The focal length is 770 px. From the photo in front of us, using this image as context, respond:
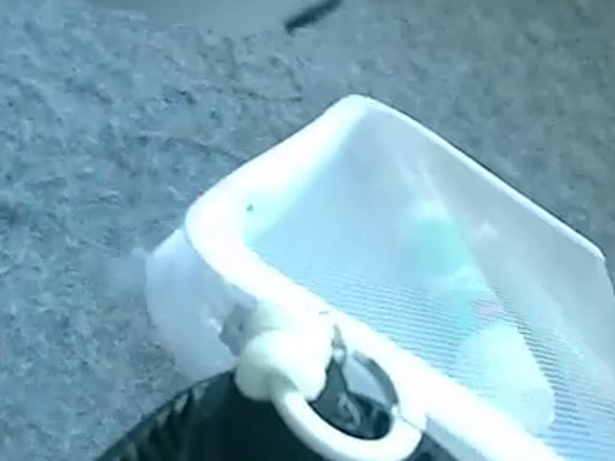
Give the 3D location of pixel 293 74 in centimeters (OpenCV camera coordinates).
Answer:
(-0.5, -6.3, 31.7)

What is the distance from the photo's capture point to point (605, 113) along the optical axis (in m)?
0.353

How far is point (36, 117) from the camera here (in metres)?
0.285

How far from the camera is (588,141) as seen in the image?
34.5 centimetres

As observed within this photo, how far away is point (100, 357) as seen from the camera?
0.265 m

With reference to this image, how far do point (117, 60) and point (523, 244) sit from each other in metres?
0.175

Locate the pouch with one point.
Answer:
(483,311)

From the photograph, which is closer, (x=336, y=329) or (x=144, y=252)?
(x=336, y=329)

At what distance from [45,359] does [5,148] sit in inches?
3.03

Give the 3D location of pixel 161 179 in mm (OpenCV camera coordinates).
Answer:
(-54, -19, 288)

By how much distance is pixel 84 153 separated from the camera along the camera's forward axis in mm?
284

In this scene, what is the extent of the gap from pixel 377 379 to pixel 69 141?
0.210 meters

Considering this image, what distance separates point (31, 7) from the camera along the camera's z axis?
0.982 feet

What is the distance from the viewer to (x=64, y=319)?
0.266 meters

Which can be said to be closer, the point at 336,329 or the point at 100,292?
the point at 336,329

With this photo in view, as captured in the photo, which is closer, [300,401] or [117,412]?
[300,401]

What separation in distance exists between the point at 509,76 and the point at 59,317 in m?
0.216

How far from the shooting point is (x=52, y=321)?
10.45 inches
